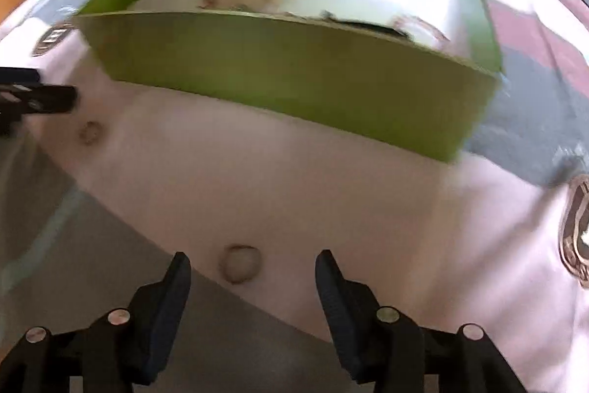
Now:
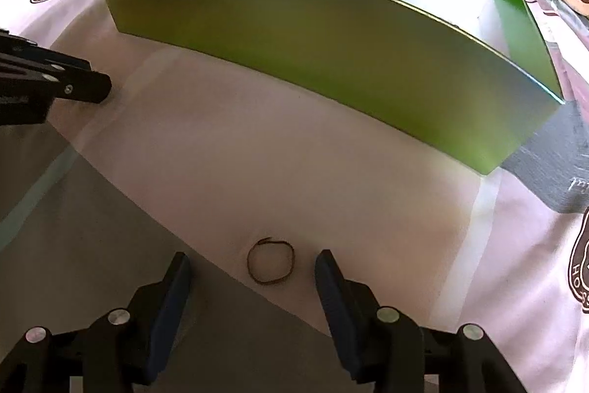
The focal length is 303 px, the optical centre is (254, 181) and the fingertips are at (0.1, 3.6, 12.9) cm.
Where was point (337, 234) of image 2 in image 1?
[315, 237]
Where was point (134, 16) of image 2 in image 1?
[119, 65]
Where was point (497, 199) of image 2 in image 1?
[465, 184]
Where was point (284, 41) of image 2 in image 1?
[241, 74]
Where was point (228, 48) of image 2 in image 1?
[202, 84]
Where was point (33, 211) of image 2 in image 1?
[52, 242]
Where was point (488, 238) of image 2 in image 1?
[457, 224]
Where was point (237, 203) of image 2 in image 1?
[221, 220]
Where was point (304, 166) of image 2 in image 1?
[276, 181]
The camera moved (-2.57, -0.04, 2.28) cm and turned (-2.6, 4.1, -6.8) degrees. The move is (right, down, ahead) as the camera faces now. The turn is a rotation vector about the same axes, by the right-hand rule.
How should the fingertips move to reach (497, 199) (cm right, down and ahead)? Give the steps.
Match in image 1: (465, 184)
Lens distortion: too large to triangulate
Depth by eye: about 13.2 cm
Right of the camera: about 13.9 cm
Down from the camera: about 1.0 cm
Offset = (right, down, depth) - fingertips = (13.9, 1.0, 13.2) - (0.1, 3.6, 12.9) = (13.8, -2.6, 0.3) cm
If I closed now, would that point be between the fingertips? no
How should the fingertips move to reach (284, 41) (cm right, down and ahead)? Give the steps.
Match in image 1: (241, 74)
Lens distortion: small
Without the rotation = (241, 74) rotated by (2.6, -4.1, 6.8) degrees = (233, 56)
Disparity in x = 233 - 284 = -51 px
Pixels from centre = 233 - 254 = -21 px
Depth = (focal length * move right - pixels from centre * move ahead) / disparity = (303 * (-2.57) - (-21) * 2.28) / (-51) = (-778.71 - (-47.88)) / (-51) = -730.83 / (-51) = 14.3 cm
Right of the camera: about 1.5 cm
Down from the camera: about -7.2 cm
Offset = (right, down, depth) - fingertips = (1.5, -7.2, 14.3) - (0.1, 3.6, 12.9) = (1.4, -10.8, 1.4) cm
If I closed now, would that point be between the fingertips? no
